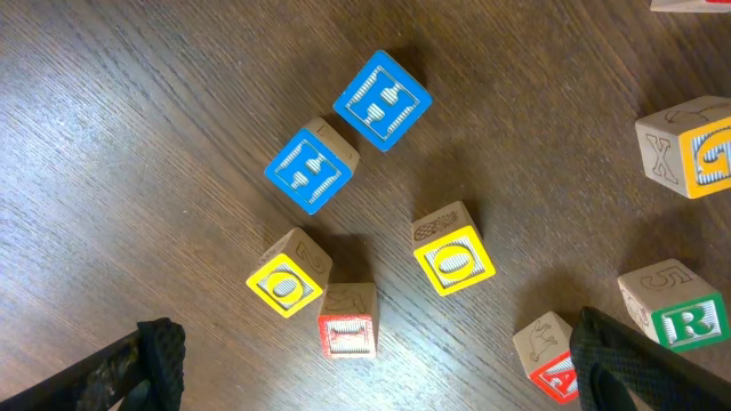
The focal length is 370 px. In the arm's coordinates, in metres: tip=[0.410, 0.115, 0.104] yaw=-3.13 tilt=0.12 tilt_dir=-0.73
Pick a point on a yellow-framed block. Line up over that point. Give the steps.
Yellow-framed block: pixel (465, 232)
Spot straight below the gripper: (382, 192)
Error right in the picture ~ 0.040 m
Error up in the picture ~ -0.007 m
Picture right, in the arm's axes = (cos(yaw), sin(yaw)) = (cos(-3.13), sin(-3.13)) = (-1.000, -0.012)
Picture up, in the arm's axes = (-sin(yaw), cos(yaw)) = (0.012, -1.000)
Move = error right * picture right + error up * picture up = 0.040 * (-1.000, -0.012) + (-0.007) * (0.012, -1.000) = (-0.040, 0.007) m
New position = tip + move = (0.410, 0.115) + (-0.040, 0.007) = (0.370, 0.122) m
Length of the move = sqrt((-0.040)**2 + 0.007**2) = 0.041 m
Already lined up (within 0.02 m)? 0.041 >= 0.02, so no
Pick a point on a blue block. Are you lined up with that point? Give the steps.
Blue block: pixel (308, 172)
Spot straight below the gripper: (382, 192)
Error right in the picture ~ -0.032 m
Error up in the picture ~ 0.019 m
Picture right, in the arm's axes = (cos(yaw), sin(yaw)) = (cos(-3.13), sin(-3.13)) = (-1.000, -0.012)
Picture up, in the arm's axes = (-sin(yaw), cos(yaw)) = (0.012, -1.000)
Move = error right * picture right + error up * picture up = -0.032 * (-1.000, -0.012) + 0.019 * (0.012, -1.000) = (0.032, -0.019) m
New position = tip + move = (0.410, 0.115) + (0.032, -0.019) = (0.442, 0.096) m
Length of the move = sqrt(0.032**2 + (-0.019)**2) = 0.037 m
Lined up (within 0.02 m)? 0.037 >= 0.02, so no
